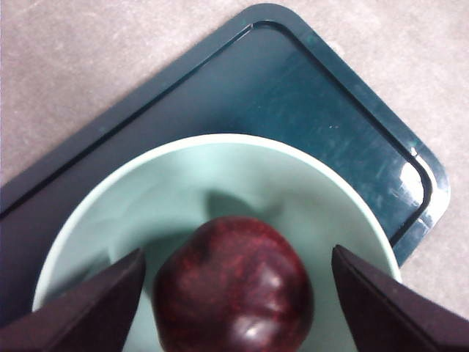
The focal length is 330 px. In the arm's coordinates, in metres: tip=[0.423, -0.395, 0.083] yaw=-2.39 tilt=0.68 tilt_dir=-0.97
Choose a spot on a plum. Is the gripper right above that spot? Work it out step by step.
Plum: at (233, 288)
Spot straight below the gripper: (242, 256)
Offset right in the picture ≈ -0.005 m
Offset up in the picture ≈ -0.011 m
Picture right, in the arm's axes = (cos(yaw), sin(yaw)) = (cos(-2.39), sin(-2.39)) = (-0.731, -0.683)
Picture up, in the arm's axes = (-sin(yaw), cos(yaw)) = (0.683, -0.731)
Move = offset right * picture right + offset up * picture up = -0.005 * (-0.731, -0.683) + (-0.011) * (0.683, -0.731) = (-0.004, 0.011) m
Target = tip + move = (0.423, -0.395) + (-0.004, 0.011) = (0.419, -0.384) m
Distance to move = sqrt((-0.004)^2 + 0.011^2) = 0.012 m
Lined up (within 0.02 m)? 0.012 < 0.02, so yes
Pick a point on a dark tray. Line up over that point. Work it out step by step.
Dark tray: at (308, 96)
Spot straight below the gripper: (242, 256)
Offset right in the picture ≈ 0.044 m
Offset up in the picture ≈ 0.096 m
Picture right, in the arm's axes = (cos(yaw), sin(yaw)) = (cos(-2.39), sin(-2.39)) = (-0.731, -0.683)
Picture up, in the arm's axes = (-sin(yaw), cos(yaw)) = (0.683, -0.731)
Move = offset right * picture right + offset up * picture up = 0.044 * (-0.731, -0.683) + 0.096 * (0.683, -0.731) = (0.033, -0.100) m
Target = tip + move = (0.423, -0.395) + (0.033, -0.100) = (0.456, -0.495) m
Distance to move = sqrt(0.033^2 + (-0.100)^2) = 0.105 m
Already lined up (within 0.02 m)? 0.105 >= 0.02, so no
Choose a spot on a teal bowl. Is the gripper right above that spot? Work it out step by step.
Teal bowl: at (220, 169)
Spot straight below the gripper: (242, 256)
Offset right in the picture ≈ -0.008 m
Offset up in the picture ≈ 0.037 m
Picture right, in the arm's axes = (cos(yaw), sin(yaw)) = (cos(-2.39), sin(-2.39)) = (-0.731, -0.683)
Picture up, in the arm's axes = (-sin(yaw), cos(yaw)) = (0.683, -0.731)
Move = offset right * picture right + offset up * picture up = -0.008 * (-0.731, -0.683) + 0.037 * (0.683, -0.731) = (0.031, -0.022) m
Target = tip + move = (0.423, -0.395) + (0.031, -0.022) = (0.454, -0.417) m
Distance to move = sqrt(0.031^2 + (-0.022)^2) = 0.038 m
Lined up (within 0.02 m)? 0.038 >= 0.02, so no
